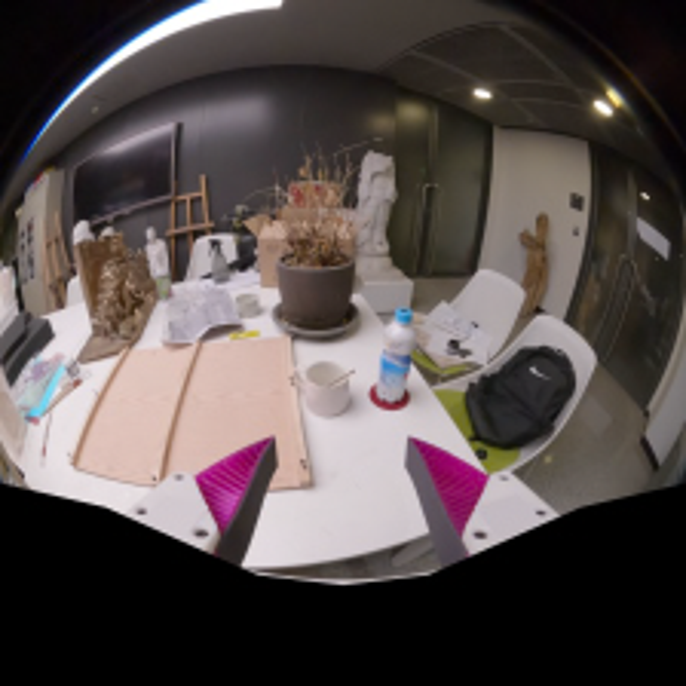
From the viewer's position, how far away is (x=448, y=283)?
11.961 ft

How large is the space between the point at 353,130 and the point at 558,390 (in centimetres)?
293.8

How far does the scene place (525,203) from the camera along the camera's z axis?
2720 mm

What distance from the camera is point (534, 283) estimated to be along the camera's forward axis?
2.61 meters

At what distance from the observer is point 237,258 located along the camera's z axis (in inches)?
72.74

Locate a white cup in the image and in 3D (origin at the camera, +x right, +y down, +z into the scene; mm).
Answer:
(329, 387), at (-29, 85, 493)

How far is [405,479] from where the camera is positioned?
410mm

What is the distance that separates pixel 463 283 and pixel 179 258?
3.82 m

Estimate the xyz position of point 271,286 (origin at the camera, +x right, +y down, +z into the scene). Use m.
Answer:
(-0.309, -0.231, 1.078)

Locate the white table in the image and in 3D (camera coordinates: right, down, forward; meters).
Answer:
(323, 485), at (-0.036, 0.239, 0.398)

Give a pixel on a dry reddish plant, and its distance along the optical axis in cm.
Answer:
[316,237], 71.0 cm

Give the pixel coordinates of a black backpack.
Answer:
(522, 393)

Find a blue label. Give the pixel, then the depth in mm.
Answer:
(396,356), 501 mm

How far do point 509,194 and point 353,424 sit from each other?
4144 millimetres

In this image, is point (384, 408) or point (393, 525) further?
point (384, 408)

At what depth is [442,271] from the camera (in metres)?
3.74

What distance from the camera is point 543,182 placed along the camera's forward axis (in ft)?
7.41

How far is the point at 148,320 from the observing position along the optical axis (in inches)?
32.67

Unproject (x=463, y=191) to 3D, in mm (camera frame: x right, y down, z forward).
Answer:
(1719, -2165, 3128)

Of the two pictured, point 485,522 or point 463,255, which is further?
point 463,255

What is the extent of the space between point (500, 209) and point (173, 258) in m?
4.43

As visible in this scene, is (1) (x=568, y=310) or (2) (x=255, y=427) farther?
(1) (x=568, y=310)
